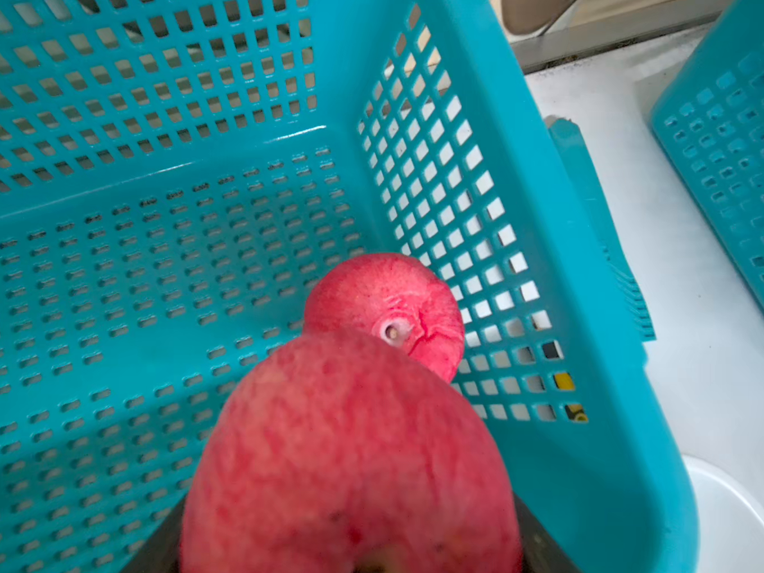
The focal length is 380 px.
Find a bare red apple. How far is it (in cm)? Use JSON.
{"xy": [351, 475], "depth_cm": 6.5}
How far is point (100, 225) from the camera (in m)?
0.209
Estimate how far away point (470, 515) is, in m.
0.066
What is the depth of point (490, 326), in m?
0.172
